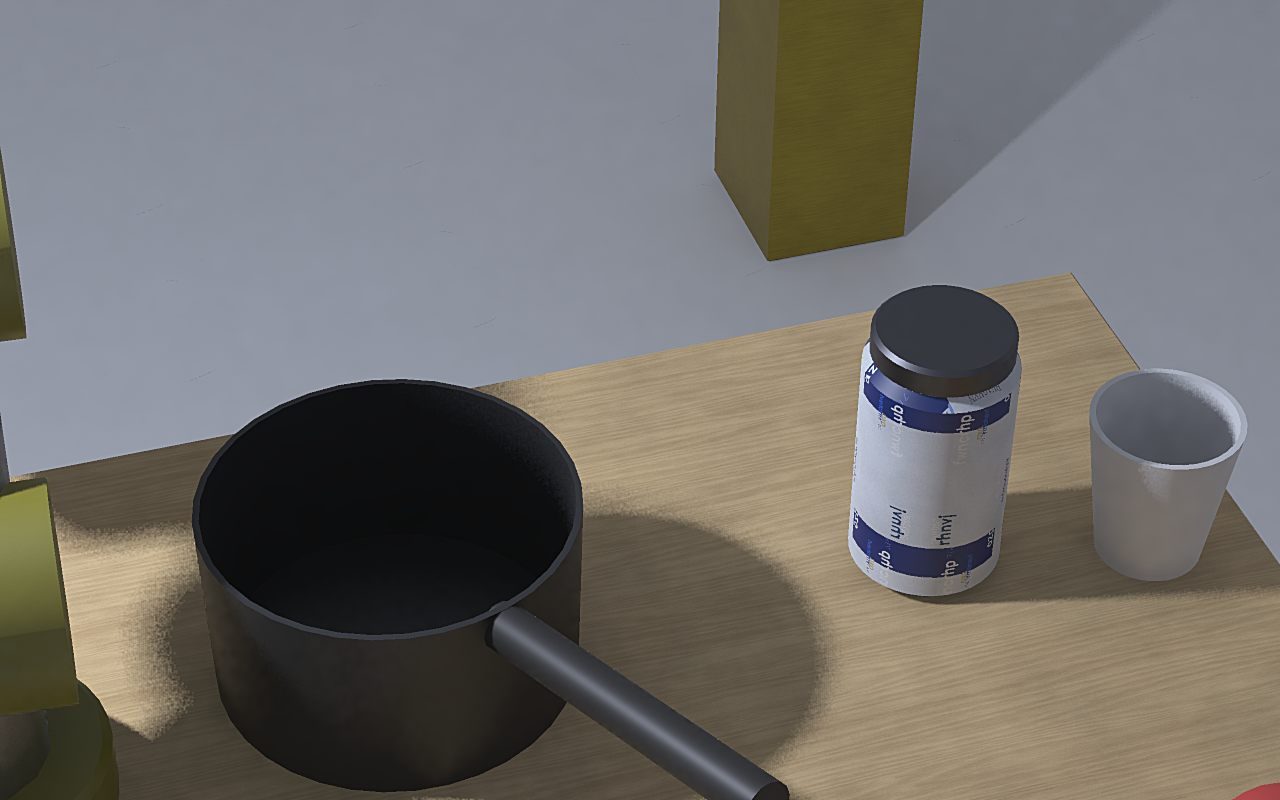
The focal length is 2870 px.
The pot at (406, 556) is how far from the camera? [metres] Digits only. 1.35
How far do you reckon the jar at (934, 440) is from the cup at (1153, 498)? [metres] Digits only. 0.11
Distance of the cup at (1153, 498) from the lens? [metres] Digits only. 1.31
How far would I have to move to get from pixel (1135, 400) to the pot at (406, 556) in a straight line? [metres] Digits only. 0.35
